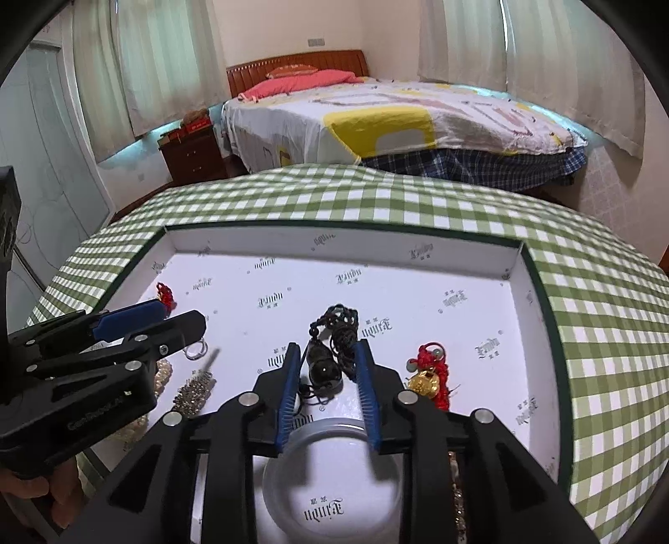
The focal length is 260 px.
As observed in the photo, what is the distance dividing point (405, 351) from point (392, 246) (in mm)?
77

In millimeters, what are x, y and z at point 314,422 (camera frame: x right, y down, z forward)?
(-6, 67, 114)

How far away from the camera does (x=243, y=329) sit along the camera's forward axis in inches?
6.62

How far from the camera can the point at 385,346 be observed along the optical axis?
14.6 cm

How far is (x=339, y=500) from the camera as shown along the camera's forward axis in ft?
0.294

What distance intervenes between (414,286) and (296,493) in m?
0.149

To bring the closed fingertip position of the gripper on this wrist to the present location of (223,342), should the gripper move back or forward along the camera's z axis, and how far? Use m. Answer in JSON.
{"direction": "forward", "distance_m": 0.033}

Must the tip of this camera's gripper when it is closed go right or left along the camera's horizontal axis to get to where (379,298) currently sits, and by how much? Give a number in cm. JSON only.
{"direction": "right", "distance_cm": 3.4}

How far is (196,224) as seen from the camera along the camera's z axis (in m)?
0.219

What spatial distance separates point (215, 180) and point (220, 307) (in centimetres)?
208.5

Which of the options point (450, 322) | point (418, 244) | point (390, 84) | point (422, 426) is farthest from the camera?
point (390, 84)

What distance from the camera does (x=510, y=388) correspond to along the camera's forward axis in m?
0.111

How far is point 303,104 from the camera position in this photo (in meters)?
0.506

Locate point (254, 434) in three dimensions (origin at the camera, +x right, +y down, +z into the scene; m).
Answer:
(-0.021, 0.043, 0.065)

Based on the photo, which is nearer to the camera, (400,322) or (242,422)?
(242,422)

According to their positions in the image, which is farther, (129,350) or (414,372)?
(414,372)

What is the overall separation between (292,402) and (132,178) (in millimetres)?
2669

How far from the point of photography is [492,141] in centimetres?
46.2

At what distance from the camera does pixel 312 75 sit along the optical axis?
4.933 feet

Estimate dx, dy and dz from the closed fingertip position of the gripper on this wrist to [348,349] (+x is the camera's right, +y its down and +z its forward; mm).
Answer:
(11, -2, 11)

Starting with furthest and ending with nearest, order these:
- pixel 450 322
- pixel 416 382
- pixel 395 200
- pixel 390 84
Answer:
1. pixel 390 84
2. pixel 395 200
3. pixel 450 322
4. pixel 416 382

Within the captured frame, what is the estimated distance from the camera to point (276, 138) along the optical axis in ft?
1.838

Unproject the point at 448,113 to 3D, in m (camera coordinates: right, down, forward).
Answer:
(0.255, -0.362, 0.399)

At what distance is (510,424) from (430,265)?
0.125m

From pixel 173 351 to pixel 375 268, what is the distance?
0.482ft

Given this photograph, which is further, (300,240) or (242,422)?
(300,240)

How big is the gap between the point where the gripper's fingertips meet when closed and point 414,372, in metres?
0.049
